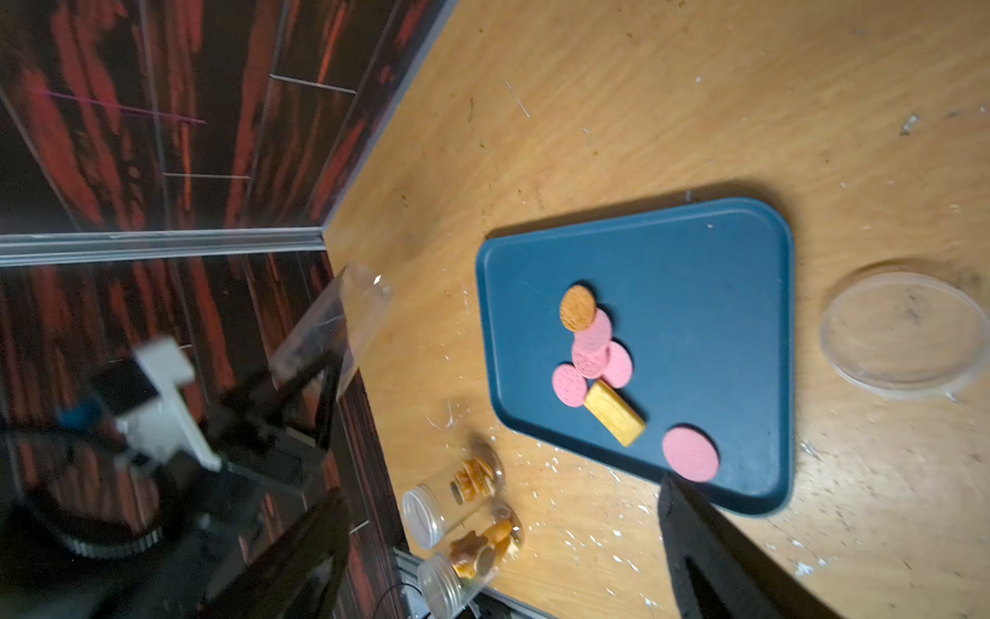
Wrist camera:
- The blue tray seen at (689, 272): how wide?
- 12.0 in
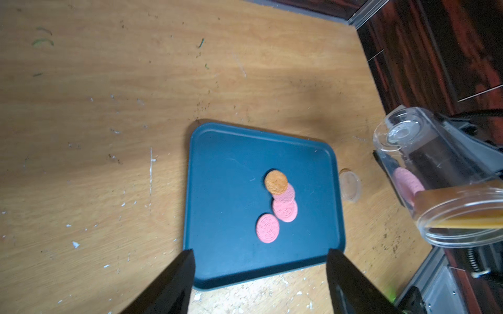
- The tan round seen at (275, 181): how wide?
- 1.7 in
